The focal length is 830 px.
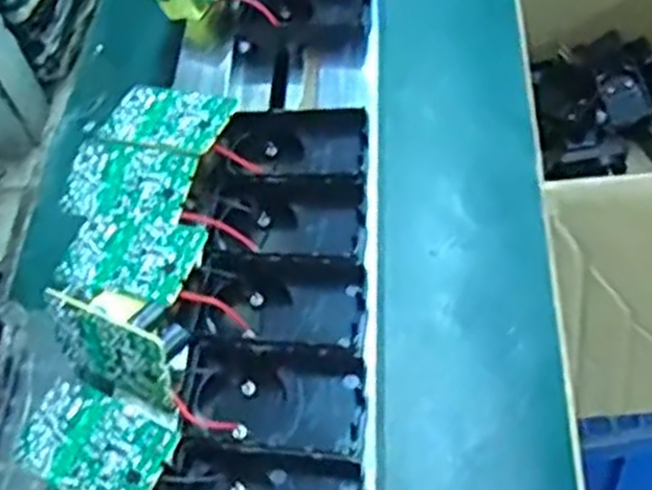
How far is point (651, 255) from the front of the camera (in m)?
0.52

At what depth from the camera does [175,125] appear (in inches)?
15.14

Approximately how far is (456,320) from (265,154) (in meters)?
0.13

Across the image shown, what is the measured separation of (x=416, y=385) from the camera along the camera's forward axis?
1.318ft

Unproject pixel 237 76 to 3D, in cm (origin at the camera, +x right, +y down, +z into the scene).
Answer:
(-5.1, -9.7, 47.4)

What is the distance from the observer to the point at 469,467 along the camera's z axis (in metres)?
0.38

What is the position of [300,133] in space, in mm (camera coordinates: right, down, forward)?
(-13, -55, 411)

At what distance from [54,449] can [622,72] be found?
75.5cm

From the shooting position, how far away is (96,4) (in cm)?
59.0

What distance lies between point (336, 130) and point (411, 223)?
7.6 cm

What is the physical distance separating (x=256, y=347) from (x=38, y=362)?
0.14m

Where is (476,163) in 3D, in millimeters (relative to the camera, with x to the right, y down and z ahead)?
(86, -46, 476)

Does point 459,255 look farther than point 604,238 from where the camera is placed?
No

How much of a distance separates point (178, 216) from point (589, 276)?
0.29m

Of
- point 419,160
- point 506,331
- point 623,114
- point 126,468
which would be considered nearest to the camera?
point 126,468

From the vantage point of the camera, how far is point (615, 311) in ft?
1.81

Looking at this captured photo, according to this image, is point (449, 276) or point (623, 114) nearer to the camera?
point (449, 276)

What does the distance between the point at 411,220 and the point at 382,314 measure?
6.0 cm

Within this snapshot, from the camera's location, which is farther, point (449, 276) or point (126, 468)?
point (449, 276)

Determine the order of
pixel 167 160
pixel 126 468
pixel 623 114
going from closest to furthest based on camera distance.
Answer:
pixel 126 468 < pixel 167 160 < pixel 623 114

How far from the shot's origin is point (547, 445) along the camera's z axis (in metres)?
0.39

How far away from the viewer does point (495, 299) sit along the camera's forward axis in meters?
0.42

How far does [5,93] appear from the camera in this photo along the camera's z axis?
1.554 ft
